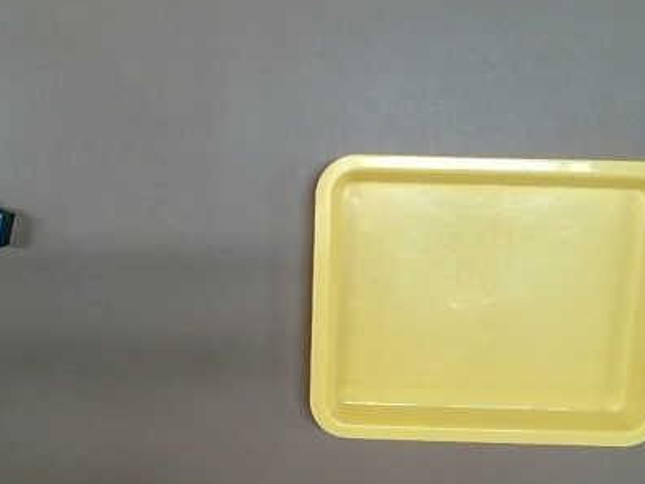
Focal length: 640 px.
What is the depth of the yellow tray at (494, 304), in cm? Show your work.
Physical span: about 26.3 cm
Edge pixels: (496, 440), (505, 160)
Apparent span = sqrt((505 - 496)^2 + (440 - 160)^2) = 280 px
Depth = focal length * physical span / apparent span = 640 * 26.3 / 280 = 60.1 cm
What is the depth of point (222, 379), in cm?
62.7
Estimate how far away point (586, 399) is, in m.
0.619
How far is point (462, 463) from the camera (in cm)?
63.4
